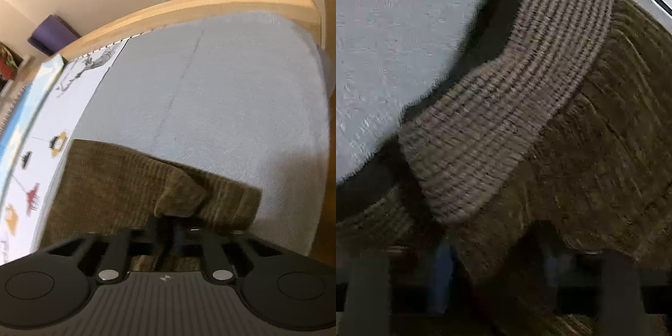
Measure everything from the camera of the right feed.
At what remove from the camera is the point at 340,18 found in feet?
0.62

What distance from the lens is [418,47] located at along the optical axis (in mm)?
202

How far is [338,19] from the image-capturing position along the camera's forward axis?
0.19 m

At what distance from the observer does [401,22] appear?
199mm

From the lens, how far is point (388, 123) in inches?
7.66

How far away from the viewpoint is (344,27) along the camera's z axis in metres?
0.19

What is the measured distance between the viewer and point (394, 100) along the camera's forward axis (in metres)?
0.20
